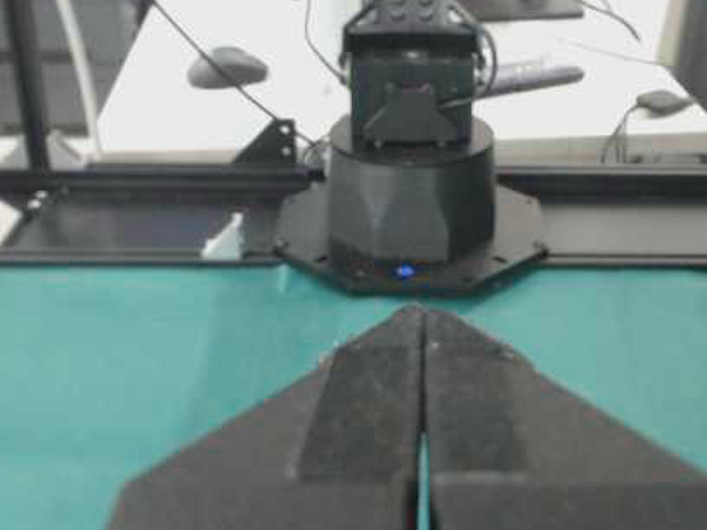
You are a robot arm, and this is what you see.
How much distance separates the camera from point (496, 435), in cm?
10.6 centimeters
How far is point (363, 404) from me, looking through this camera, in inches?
4.5 inches
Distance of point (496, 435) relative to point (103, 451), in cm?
54.9 centimeters
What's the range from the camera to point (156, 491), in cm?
9.3 centimeters
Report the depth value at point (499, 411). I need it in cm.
11.2 centimeters
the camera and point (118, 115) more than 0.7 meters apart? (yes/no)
yes
